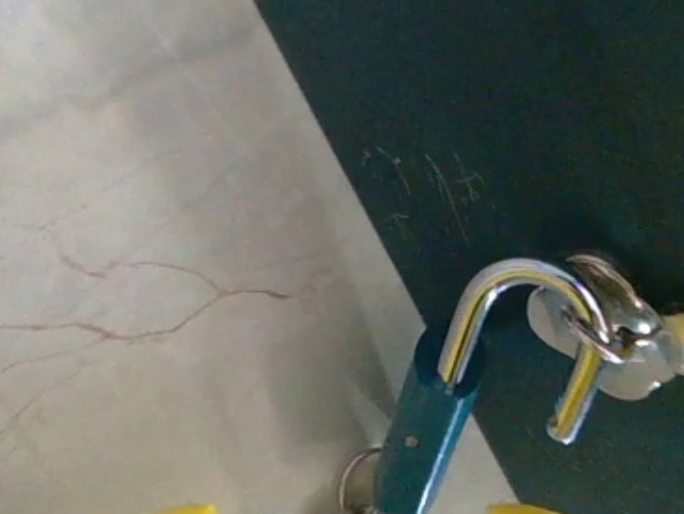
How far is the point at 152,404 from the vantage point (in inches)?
4.30

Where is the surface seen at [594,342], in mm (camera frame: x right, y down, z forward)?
(32, 11, 93)

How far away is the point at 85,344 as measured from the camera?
104 mm

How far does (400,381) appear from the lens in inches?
5.27

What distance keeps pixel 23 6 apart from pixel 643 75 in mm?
79

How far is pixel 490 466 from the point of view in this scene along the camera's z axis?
0.146 metres

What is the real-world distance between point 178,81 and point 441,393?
61mm

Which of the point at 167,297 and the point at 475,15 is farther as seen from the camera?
the point at 167,297

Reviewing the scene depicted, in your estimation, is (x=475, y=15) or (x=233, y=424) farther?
(x=233, y=424)

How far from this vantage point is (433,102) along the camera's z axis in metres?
0.099

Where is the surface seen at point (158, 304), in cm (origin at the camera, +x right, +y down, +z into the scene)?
(-2.7, 0.7, 11.0)

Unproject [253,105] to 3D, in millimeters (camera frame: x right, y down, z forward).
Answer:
(-14, -24, 118)

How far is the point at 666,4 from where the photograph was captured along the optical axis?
65mm

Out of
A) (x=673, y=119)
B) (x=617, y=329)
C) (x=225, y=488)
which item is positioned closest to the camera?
(x=673, y=119)

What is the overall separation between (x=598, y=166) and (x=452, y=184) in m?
0.027

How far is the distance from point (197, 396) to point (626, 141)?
0.072m

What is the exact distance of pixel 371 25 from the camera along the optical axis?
100 millimetres

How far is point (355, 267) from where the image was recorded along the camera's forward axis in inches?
5.05

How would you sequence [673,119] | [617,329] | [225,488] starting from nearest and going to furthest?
[673,119] < [617,329] < [225,488]

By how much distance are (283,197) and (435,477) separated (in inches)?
2.00

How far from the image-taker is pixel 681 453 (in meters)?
0.103

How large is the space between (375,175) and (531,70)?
0.042 meters

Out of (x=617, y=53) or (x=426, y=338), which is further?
(x=426, y=338)
